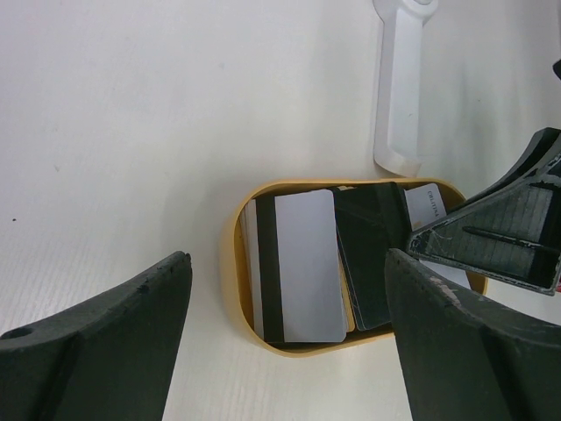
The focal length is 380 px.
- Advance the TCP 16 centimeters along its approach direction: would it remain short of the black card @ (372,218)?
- No.
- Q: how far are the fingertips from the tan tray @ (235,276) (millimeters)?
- I'd put it at 67 millimeters.
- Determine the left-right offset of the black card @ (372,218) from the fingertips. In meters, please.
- Roughly 0.055 meters to the right.
